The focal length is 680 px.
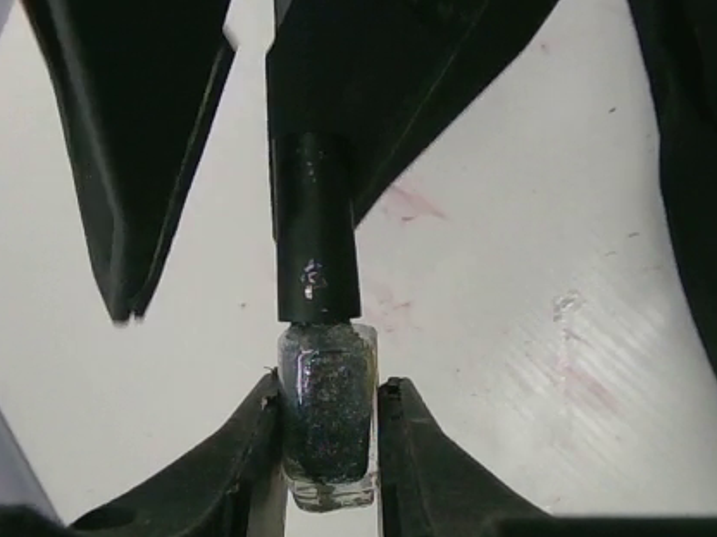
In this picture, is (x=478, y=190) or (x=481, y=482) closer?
(x=481, y=482)

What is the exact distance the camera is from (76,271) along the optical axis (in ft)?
1.788

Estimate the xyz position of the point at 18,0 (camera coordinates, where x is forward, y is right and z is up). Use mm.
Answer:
(612, -301, 237)

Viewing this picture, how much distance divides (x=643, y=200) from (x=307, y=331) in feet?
0.784

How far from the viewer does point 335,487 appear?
11.5 cm

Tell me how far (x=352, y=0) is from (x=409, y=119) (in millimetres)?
23

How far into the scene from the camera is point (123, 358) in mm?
510

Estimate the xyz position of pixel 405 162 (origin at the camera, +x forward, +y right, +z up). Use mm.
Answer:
(135, 9, 21)

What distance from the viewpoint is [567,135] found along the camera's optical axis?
13.11 inches

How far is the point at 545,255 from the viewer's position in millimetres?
336

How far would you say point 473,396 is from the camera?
0.353 meters

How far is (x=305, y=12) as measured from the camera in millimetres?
129

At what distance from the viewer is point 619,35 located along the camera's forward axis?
1.057 feet

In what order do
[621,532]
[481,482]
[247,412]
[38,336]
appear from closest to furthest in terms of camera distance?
[621,532], [481,482], [247,412], [38,336]

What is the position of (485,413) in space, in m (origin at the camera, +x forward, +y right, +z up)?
(0.349, 0.066, -0.076)

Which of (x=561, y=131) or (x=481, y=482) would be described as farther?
(x=561, y=131)

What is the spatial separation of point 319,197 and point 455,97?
3.1cm

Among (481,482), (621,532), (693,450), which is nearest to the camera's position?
(621,532)

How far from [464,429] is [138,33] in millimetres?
300

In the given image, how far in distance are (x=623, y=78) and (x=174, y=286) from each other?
31.9 cm

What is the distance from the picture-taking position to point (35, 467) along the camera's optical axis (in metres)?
0.568

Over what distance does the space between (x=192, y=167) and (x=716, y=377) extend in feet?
0.874

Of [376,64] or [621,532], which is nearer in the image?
[621,532]
